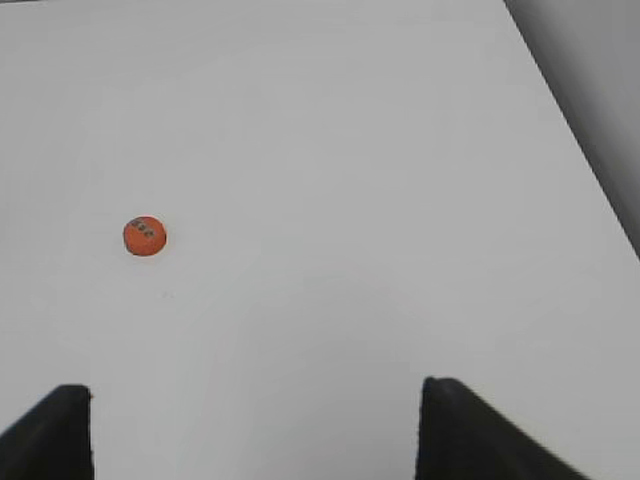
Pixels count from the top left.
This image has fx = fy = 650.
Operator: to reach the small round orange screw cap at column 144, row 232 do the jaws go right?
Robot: No.
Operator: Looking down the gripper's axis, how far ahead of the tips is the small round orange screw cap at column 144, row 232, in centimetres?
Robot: 34.5
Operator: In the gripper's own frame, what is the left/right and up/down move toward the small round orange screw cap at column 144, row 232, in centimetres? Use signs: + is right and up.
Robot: (-7.5, -7.9)
